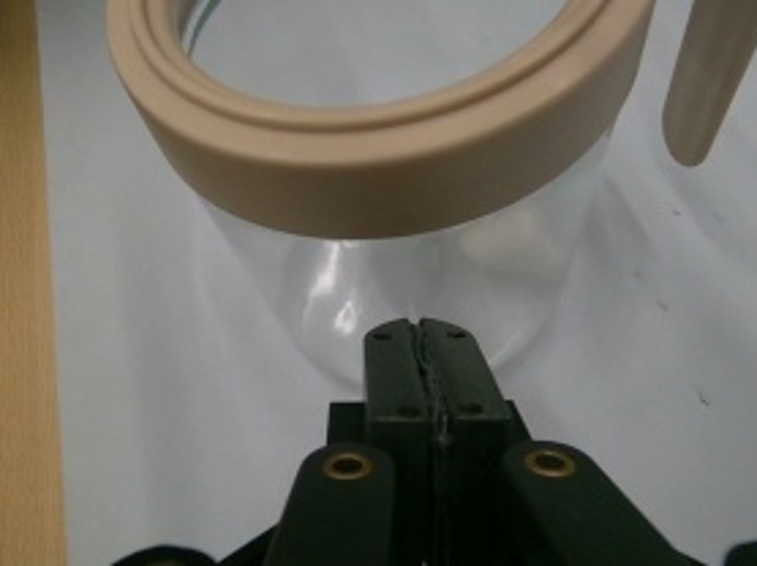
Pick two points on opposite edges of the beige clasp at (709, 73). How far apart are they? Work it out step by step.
Actual size: about 1.3 cm
Edges: (679, 60), (736, 86)
Apparent size = sqrt((736 - 679)^2 + (86 - 60)^2) = 63 px
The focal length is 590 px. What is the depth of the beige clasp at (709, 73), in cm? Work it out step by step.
Distance = focal length * actual size / apparent size = 590 * 1.3 / 63 = 12.2 cm
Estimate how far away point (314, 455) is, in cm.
7.2
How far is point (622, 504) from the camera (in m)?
0.06
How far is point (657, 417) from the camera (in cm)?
14.1
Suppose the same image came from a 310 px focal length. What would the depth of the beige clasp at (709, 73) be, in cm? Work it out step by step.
Distance = focal length * actual size / apparent size = 310 * 1.3 / 63 = 6.4 cm
